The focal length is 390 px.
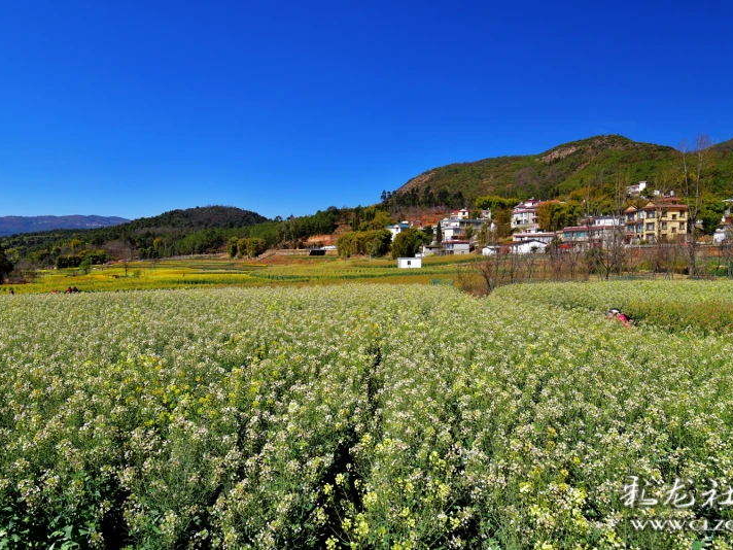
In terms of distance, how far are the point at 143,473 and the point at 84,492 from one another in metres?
0.48

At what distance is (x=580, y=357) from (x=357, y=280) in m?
37.2

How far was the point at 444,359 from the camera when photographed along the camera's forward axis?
7.75 m

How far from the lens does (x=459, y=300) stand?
16.7m

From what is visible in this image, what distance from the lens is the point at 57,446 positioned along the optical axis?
4.09 metres

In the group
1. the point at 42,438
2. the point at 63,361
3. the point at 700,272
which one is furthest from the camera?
the point at 700,272

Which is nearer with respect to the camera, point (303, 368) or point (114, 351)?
point (303, 368)

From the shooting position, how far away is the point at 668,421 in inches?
183

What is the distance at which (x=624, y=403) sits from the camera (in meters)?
5.29

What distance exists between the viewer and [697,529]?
10.2ft

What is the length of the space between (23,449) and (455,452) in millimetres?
4609

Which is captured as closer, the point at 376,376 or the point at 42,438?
the point at 42,438

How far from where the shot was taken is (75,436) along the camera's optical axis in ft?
14.6

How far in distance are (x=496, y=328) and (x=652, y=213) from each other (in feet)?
290

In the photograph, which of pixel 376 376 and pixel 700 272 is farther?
pixel 700 272

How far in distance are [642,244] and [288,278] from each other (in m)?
57.3

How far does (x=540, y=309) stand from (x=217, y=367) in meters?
11.8

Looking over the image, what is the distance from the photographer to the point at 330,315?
1334 cm

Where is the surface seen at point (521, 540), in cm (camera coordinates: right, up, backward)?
(123, -210, -302)

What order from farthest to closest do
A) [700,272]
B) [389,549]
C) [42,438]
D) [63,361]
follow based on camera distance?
[700,272]
[63,361]
[42,438]
[389,549]

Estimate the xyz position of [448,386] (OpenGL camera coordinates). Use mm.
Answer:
(1330, -1817, -6224)

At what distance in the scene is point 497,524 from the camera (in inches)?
137

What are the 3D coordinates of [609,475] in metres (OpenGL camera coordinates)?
(2.31, -1.90, -3.61)
